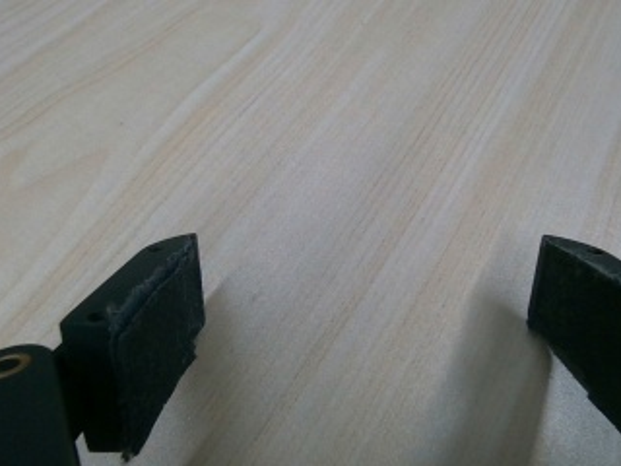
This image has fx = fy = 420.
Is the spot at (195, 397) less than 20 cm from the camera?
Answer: Yes.
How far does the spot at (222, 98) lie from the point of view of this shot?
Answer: 14.2 cm.
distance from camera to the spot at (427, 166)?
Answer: 12.6 cm.
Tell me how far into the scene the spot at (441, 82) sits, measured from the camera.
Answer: 14.2 cm.
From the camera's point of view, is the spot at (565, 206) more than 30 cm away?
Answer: No.
